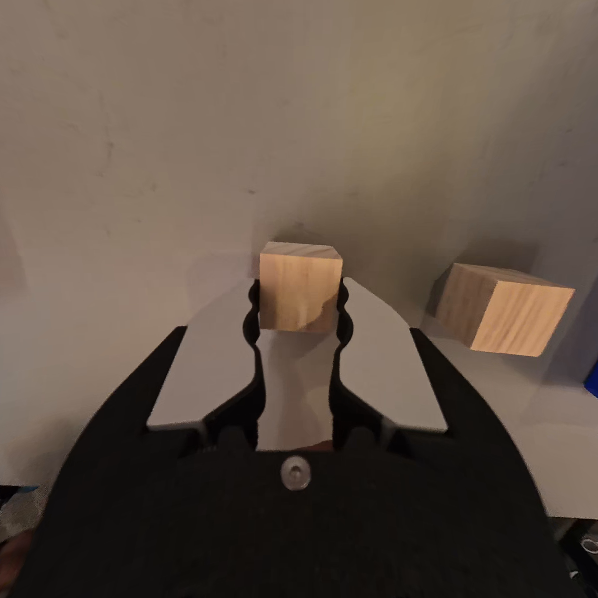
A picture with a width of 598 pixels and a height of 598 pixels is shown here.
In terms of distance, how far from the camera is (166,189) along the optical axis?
0.462 ft

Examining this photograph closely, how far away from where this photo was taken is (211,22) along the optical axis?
11.5cm

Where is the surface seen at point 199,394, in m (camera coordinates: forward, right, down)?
(0.068, -0.027, 0.026)

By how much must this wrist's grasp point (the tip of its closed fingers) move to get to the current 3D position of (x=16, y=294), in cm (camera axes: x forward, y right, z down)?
(2.0, -18.3, 0.7)

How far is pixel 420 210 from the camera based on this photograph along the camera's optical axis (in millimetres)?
144

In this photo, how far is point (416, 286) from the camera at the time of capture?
0.527 ft

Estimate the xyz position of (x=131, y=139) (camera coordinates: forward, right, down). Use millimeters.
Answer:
(132, -88, -84)

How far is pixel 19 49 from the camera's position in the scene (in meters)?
0.119

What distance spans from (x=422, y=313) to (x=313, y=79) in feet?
0.478

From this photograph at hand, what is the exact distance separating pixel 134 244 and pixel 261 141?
0.314ft

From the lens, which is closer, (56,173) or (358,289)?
(358,289)

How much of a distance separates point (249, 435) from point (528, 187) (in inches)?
9.75

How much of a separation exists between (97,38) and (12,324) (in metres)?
0.179

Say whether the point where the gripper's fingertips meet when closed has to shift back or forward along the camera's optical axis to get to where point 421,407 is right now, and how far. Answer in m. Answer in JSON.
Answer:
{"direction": "back", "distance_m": 0.078}

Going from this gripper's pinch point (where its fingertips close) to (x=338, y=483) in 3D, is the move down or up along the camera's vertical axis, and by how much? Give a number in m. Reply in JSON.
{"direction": "down", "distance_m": 0.045}

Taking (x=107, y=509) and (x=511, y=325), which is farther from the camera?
(x=511, y=325)

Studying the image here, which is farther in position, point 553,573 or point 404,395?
point 404,395

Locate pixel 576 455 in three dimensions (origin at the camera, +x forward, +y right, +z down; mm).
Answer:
(212, 235, 132)

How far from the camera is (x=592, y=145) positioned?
132mm

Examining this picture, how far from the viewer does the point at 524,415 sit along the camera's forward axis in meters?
0.197

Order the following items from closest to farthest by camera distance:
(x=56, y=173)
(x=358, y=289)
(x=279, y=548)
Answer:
(x=279, y=548) < (x=358, y=289) < (x=56, y=173)

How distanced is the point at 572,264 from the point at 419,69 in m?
0.146

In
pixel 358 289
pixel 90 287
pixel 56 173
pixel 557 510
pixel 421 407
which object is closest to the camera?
pixel 421 407

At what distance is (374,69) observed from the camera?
12.1cm

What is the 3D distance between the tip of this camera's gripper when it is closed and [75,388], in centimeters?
19.1

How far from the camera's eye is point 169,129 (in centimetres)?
13.1
